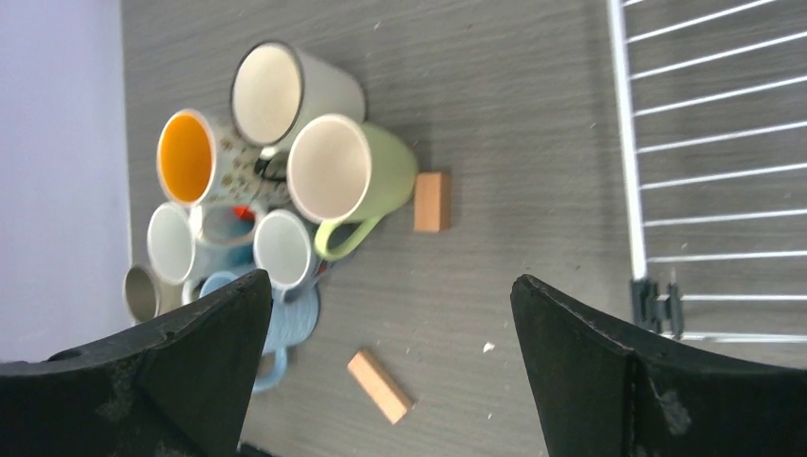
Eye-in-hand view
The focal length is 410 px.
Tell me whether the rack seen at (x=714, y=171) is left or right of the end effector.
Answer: Right, judging by the image.
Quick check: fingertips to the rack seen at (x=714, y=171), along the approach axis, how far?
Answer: Close to 126 mm.
